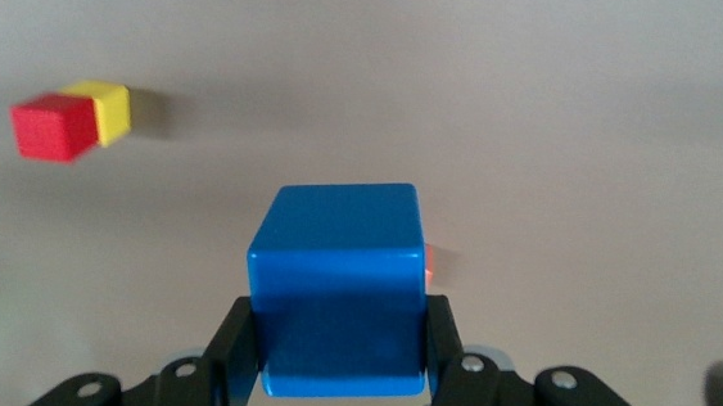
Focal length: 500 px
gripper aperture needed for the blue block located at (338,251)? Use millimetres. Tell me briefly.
I'd say 49 millimetres.

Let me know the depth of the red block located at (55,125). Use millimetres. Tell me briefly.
Estimated at 434 millimetres.

